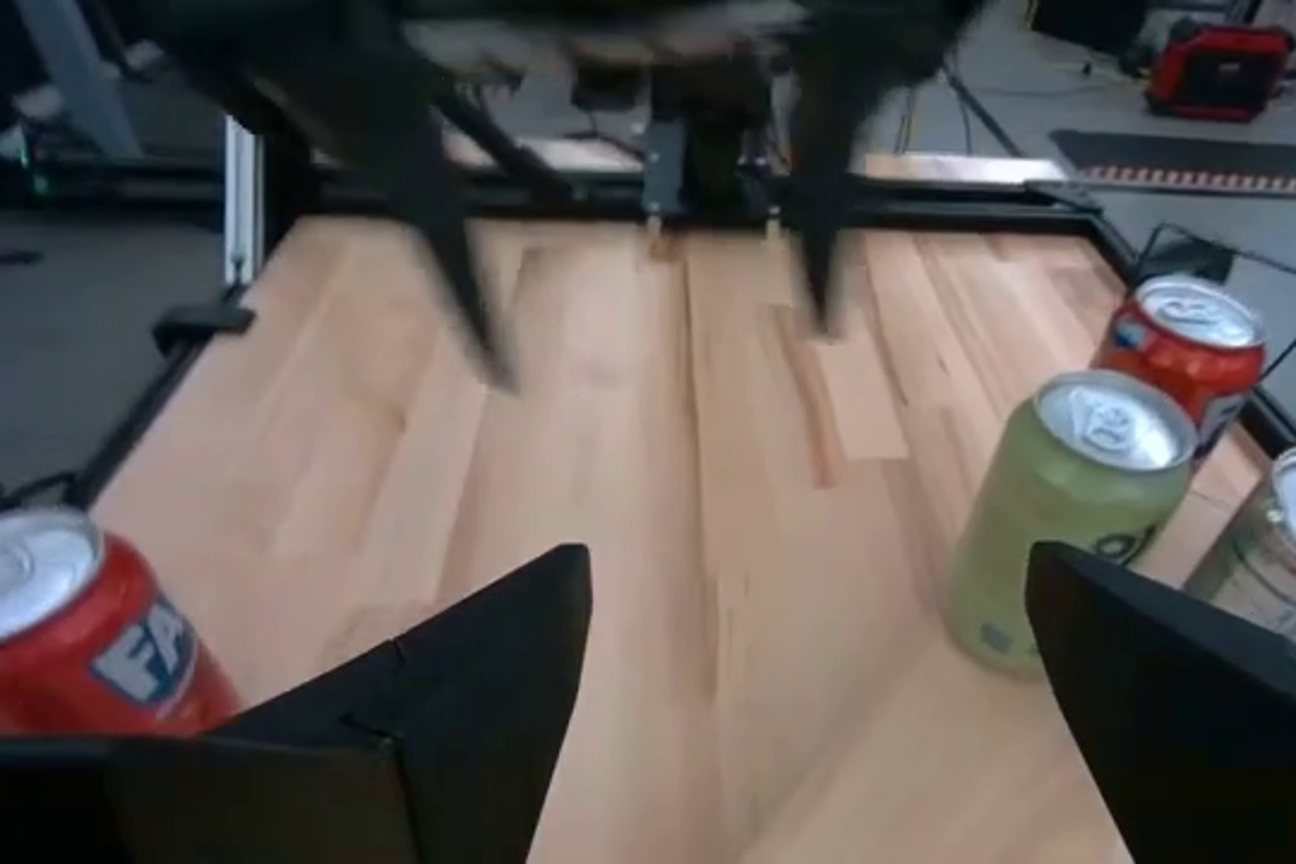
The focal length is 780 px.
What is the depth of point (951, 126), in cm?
327.6
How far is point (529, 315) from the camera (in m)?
0.591
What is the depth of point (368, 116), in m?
0.167
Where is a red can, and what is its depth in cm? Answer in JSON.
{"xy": [1186, 334], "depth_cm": 32.3}
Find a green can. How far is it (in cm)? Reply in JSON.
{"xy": [1090, 471], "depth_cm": 26.3}
